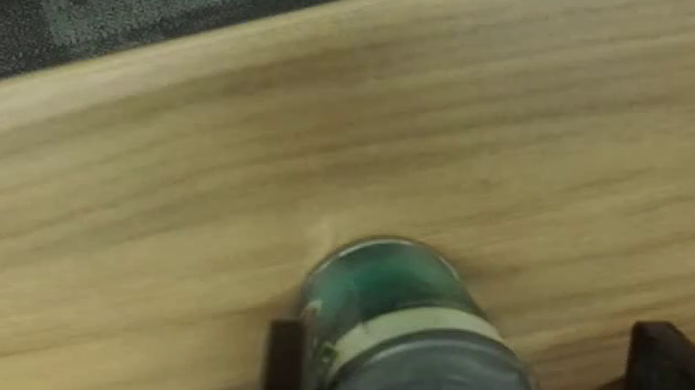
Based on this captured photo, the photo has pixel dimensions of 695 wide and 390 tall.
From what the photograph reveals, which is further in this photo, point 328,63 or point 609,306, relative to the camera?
point 609,306

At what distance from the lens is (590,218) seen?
0.214 m

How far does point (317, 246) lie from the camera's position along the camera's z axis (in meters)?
0.207

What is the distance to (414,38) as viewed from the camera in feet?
0.650

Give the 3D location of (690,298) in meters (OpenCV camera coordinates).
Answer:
(0.093, 0.028, 0.223)

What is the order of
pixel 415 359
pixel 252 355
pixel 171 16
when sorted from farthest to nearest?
pixel 171 16 → pixel 252 355 → pixel 415 359

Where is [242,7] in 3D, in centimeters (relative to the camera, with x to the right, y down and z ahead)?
(-15.8, -28.0, 123.5)

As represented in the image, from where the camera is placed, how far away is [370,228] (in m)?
0.208

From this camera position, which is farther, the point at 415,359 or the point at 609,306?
the point at 609,306

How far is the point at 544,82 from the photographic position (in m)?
0.204

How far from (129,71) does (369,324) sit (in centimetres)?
8.4

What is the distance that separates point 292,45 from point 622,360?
12.5 centimetres

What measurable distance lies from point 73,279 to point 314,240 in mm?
61

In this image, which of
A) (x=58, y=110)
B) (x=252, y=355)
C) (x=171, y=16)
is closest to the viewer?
(x=58, y=110)

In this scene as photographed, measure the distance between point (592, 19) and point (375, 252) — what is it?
7.7 centimetres

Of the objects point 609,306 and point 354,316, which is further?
point 609,306

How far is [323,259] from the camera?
0.208 meters

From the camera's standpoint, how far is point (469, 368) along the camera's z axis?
150 millimetres

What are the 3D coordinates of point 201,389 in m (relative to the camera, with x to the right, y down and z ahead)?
(-0.039, 0.052, 0.212)

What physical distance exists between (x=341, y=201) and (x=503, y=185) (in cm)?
4.2

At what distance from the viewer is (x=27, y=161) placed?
7.62 inches

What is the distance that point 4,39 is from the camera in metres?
1.203

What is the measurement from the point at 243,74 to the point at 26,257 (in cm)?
7.0
